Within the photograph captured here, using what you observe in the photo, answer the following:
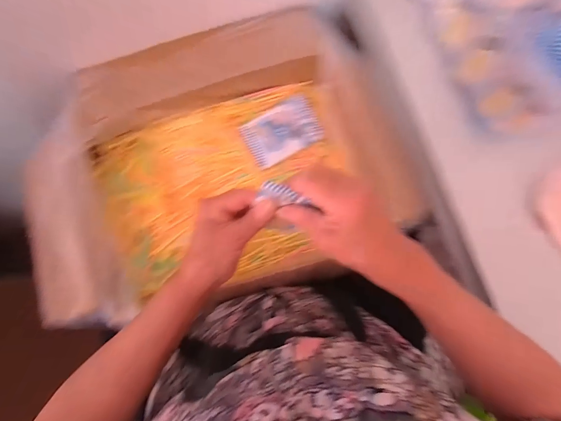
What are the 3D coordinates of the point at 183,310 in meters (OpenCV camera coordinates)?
(-0.098, 0.101, 0.282)

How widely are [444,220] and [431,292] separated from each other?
16.8 centimetres

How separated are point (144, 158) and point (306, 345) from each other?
1.209 feet

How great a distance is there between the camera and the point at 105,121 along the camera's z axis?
39.1 centimetres

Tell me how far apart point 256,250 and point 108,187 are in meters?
0.236

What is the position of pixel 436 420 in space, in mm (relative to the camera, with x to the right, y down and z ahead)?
(118, 159, 210)

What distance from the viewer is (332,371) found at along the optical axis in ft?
0.810

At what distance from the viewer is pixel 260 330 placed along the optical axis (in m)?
0.306

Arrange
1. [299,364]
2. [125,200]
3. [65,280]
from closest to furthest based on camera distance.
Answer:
[299,364], [65,280], [125,200]

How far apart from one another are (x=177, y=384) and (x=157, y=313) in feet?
0.303

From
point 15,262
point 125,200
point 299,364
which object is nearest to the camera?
point 299,364

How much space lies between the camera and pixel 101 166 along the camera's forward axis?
413mm

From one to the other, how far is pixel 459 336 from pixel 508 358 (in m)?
0.043

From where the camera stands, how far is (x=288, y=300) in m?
0.325

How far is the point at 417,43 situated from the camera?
411mm

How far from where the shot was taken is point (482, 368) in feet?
0.826

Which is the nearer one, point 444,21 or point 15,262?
point 444,21

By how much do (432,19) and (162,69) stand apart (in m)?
0.396

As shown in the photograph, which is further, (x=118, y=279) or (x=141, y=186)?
(x=141, y=186)

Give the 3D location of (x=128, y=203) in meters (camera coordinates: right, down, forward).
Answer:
(-0.225, -0.010, 0.412)

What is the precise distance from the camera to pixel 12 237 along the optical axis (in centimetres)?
60.0

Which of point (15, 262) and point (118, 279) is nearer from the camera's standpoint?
point (118, 279)

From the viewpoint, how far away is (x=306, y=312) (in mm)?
324
